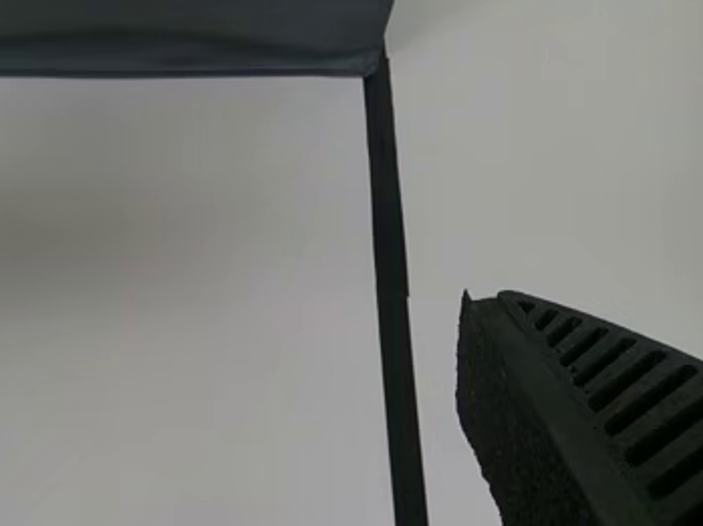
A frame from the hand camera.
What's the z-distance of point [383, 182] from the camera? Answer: roughly 0.512 metres
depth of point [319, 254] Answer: roughly 0.483 metres
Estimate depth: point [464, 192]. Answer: roughly 0.518 metres
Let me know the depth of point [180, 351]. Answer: roughly 0.442 metres
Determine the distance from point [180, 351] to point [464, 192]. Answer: roughly 0.208 metres
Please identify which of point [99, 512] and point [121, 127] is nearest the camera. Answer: point [99, 512]
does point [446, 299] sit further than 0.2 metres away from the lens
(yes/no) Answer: yes
